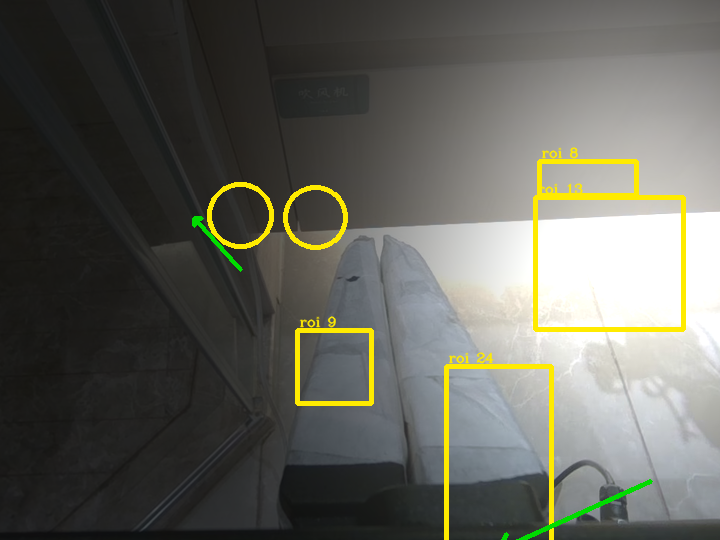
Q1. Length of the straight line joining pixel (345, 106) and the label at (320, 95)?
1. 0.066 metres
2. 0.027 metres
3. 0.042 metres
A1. 2

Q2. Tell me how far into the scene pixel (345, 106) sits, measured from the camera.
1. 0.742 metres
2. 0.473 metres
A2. 2

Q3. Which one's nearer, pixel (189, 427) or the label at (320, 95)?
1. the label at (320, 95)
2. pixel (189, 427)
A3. 1

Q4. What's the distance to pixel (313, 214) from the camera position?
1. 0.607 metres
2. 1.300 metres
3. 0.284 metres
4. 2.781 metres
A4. 1

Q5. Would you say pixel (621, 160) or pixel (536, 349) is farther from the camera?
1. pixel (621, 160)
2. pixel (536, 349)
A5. 2

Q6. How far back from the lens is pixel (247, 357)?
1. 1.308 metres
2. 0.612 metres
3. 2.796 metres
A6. 2

